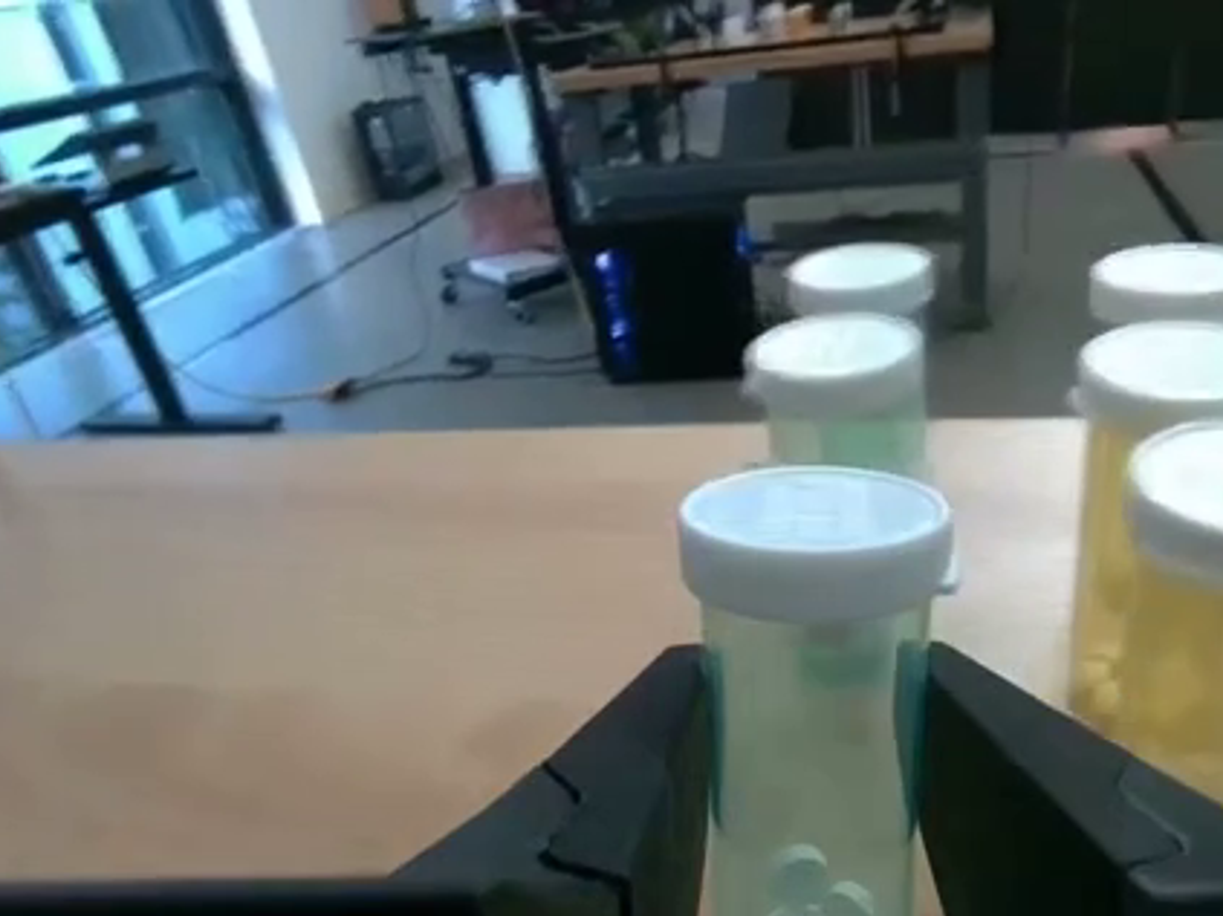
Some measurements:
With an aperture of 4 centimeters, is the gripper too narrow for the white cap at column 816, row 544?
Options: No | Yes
No
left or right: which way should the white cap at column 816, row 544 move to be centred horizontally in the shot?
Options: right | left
left
